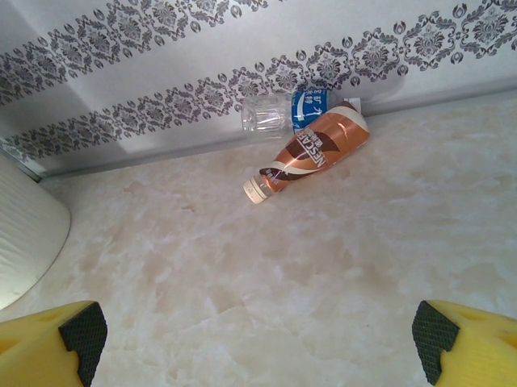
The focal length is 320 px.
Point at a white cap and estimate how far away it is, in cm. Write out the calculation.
Pixel: (255, 193)
Endpoints: (246, 181), (261, 201)
Size in the image = sqrt((261 - 246)^2 + (201 - 181)^2) = 25 px
Actual size ≈ 3.2 cm
Distance = focal length * actual size / size in the image = 320 * 3.2 / 25 = 41.0 cm
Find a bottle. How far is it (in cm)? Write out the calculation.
Pixel: (318, 145)
Endpoints: (247, 194), (362, 116)
Size in the image = sqrt((362 - 247)^2 + (194 - 116)^2) = 139 px
Actual size ≈ 16.3 cm
Distance = focal length * actual size / size in the image = 320 * 16.3 / 139 = 37.5 cm
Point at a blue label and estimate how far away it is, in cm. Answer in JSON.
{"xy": [308, 104], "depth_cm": 41.3}
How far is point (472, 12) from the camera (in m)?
0.339
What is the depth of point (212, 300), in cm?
35.8
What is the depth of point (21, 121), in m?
0.623
